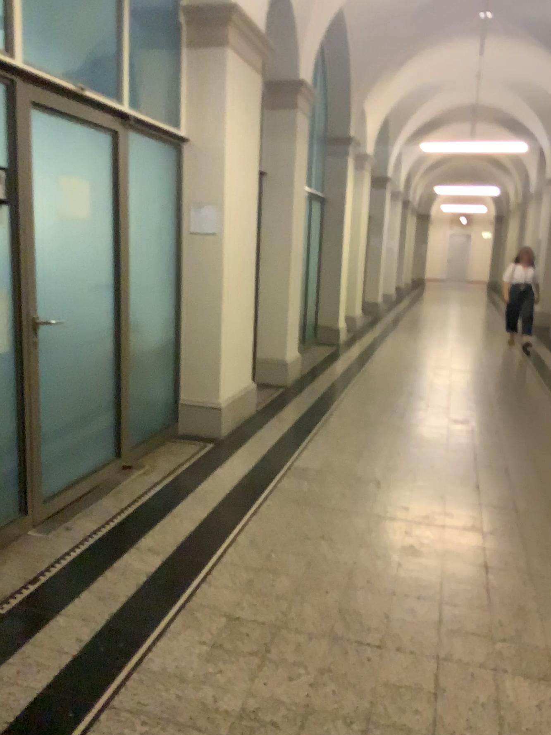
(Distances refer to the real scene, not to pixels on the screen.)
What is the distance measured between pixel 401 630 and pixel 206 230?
3.16 metres

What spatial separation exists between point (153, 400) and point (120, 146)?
174cm

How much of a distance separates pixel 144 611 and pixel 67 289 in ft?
5.66

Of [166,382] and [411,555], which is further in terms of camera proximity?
[166,382]

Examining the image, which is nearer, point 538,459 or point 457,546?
point 457,546

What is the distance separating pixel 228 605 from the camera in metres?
2.69

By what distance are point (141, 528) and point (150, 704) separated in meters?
1.36

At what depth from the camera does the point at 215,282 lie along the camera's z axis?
4.83 meters

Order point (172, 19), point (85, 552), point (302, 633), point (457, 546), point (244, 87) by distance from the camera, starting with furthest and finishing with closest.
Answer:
point (244, 87) > point (172, 19) > point (457, 546) > point (85, 552) > point (302, 633)

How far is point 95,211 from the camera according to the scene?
3.71 meters

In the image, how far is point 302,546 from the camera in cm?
327

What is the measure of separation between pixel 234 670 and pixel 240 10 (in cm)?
418

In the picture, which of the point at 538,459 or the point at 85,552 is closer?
the point at 85,552

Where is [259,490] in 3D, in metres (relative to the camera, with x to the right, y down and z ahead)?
(-0.10, 0.75, 3.98)

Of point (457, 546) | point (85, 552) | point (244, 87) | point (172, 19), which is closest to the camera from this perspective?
point (85, 552)

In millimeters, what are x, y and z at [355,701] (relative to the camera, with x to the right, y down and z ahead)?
(265, 1105, 2165)

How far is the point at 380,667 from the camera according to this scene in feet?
7.67

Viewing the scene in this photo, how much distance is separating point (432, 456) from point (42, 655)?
10.4 ft

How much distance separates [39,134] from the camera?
3129 millimetres

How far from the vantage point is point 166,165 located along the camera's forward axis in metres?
4.45

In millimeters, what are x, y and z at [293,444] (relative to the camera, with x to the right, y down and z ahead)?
(135, 574, 4867)

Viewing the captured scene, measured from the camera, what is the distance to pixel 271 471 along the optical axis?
430 centimetres

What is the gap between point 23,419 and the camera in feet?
10.1
